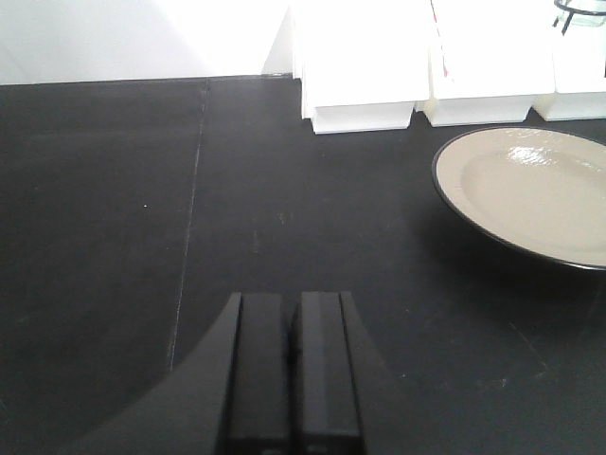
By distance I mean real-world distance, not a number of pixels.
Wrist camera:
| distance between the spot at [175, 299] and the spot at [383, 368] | 35.1 centimeters |
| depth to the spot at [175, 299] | 41.5 centimeters |
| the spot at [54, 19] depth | 70.9 centimeters |
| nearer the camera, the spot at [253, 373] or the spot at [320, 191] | the spot at [253, 373] |
